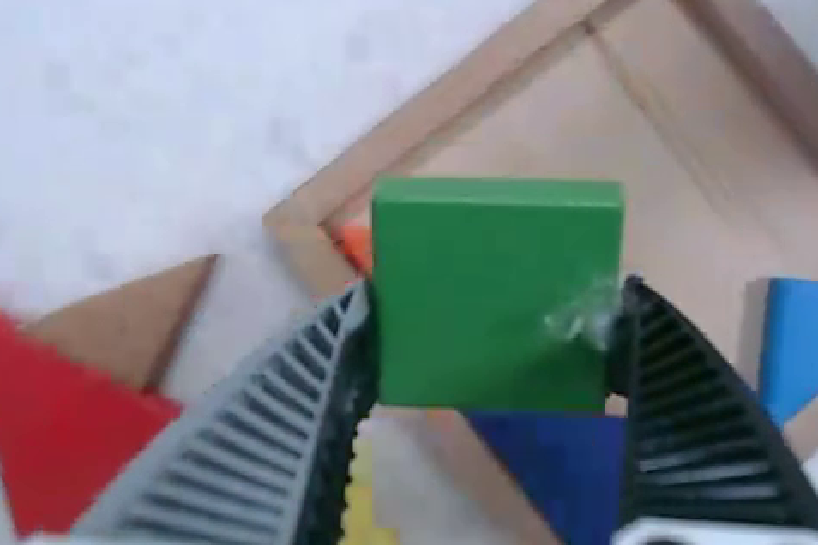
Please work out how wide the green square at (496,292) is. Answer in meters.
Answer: 0.038 meters.
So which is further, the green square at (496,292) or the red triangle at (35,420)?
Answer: The red triangle.
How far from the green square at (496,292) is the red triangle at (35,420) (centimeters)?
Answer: 12.7 centimeters.
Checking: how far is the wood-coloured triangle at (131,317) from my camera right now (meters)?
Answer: 0.184 meters.
